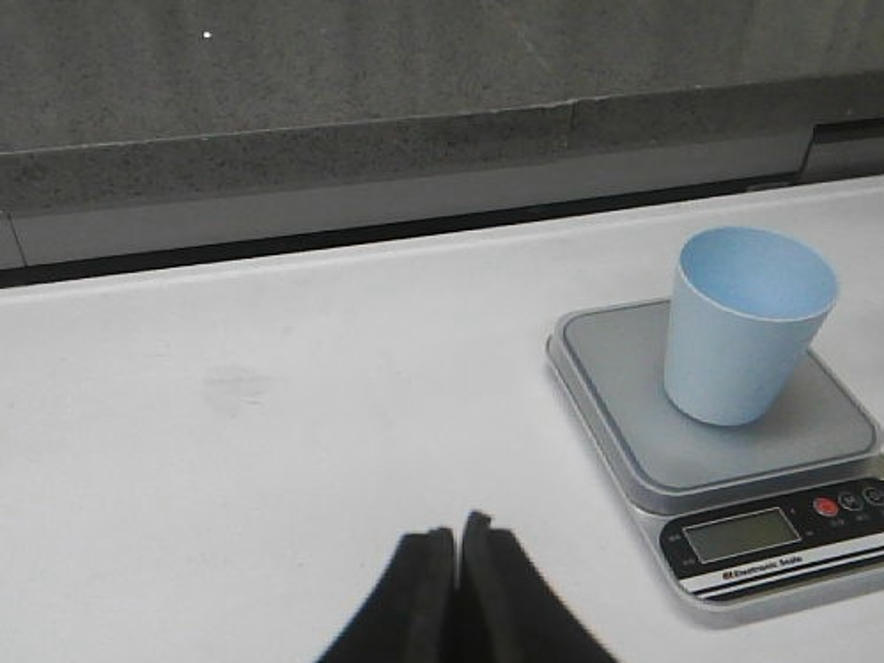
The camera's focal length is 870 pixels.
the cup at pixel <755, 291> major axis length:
9.9 cm
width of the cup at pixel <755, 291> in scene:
6.5 cm
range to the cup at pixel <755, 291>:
45.8 cm
